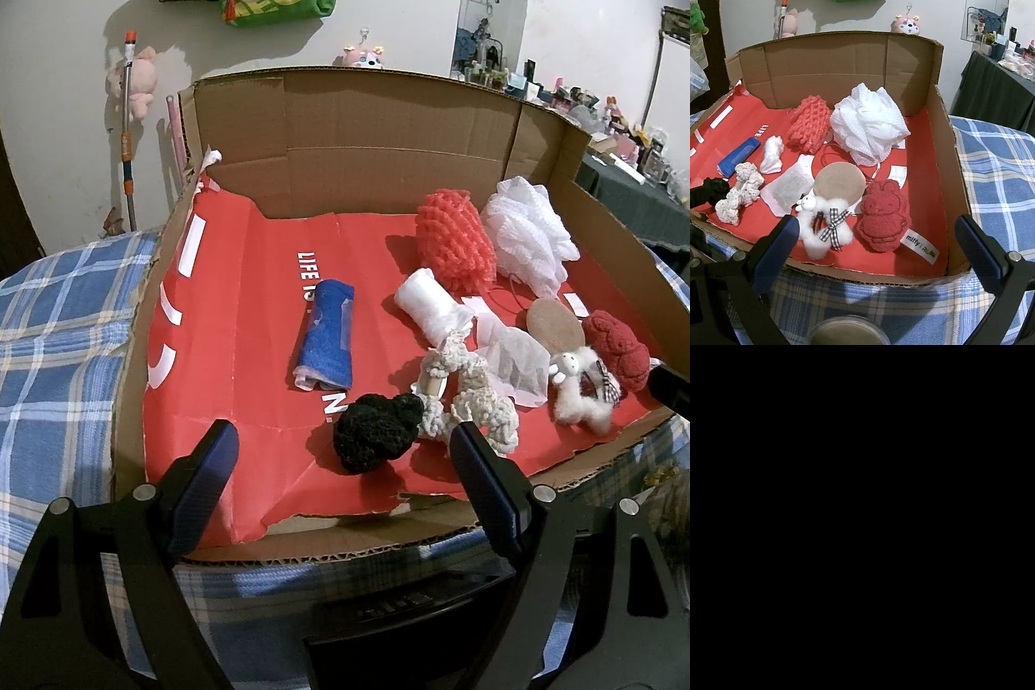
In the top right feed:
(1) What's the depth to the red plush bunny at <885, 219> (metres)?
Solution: About 0.146 m from the camera.
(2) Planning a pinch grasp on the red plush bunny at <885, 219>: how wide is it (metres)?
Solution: Best guess: 0.044 m.
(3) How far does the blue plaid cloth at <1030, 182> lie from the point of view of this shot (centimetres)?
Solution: It's roughly 21.1 cm from the lens.
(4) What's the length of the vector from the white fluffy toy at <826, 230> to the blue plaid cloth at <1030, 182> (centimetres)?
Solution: That's roughly 27.9 cm.
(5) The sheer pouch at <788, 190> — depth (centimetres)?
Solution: Estimated at 18.0 cm.
